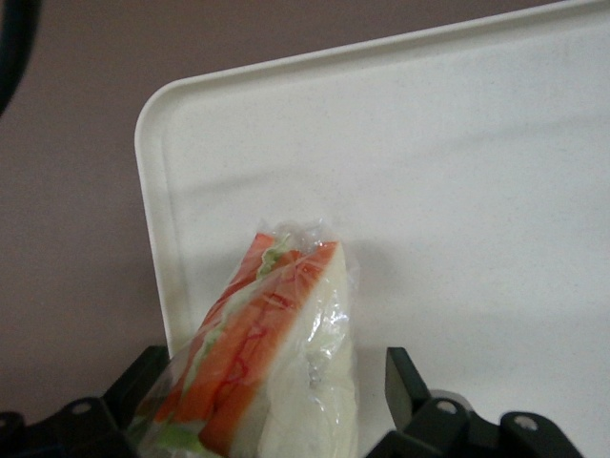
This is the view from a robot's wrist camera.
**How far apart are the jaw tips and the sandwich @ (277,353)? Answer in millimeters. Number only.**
25

